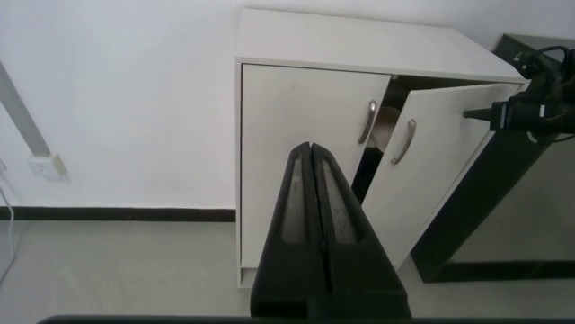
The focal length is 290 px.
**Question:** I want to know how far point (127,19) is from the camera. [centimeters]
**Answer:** roughly 66.4 cm

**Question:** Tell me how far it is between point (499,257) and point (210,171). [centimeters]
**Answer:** roughly 102.0 cm

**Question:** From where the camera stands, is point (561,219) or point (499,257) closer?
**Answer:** point (561,219)

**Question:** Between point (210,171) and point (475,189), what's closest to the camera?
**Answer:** point (475,189)

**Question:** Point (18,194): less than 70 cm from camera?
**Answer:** nope

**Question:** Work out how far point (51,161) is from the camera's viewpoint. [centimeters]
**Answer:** roughly 87.3 cm

